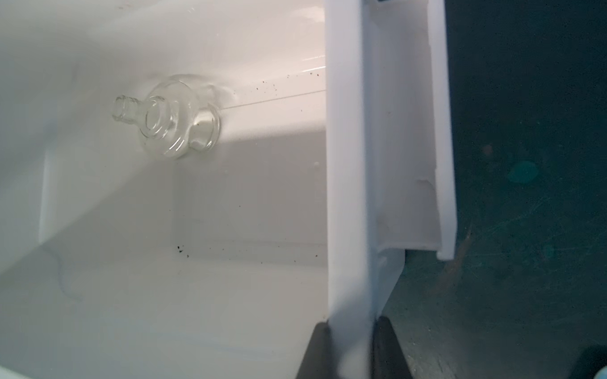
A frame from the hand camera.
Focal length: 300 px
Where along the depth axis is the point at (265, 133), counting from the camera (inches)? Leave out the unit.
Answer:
12.5
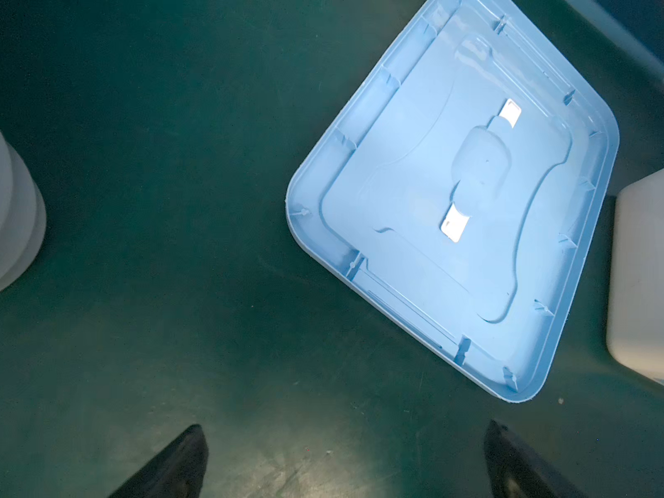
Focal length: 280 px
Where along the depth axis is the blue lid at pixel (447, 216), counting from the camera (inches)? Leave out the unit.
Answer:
9.0
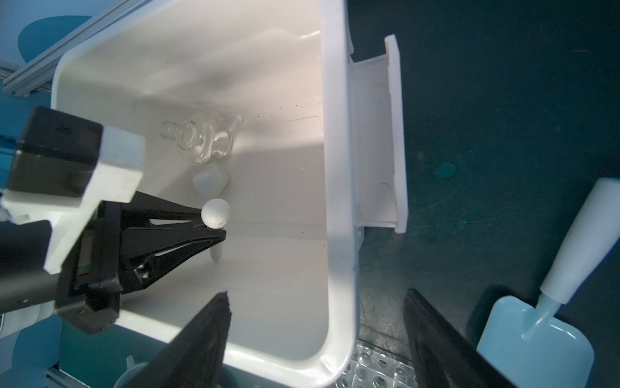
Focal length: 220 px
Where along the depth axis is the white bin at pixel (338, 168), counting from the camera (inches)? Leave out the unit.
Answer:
4.1
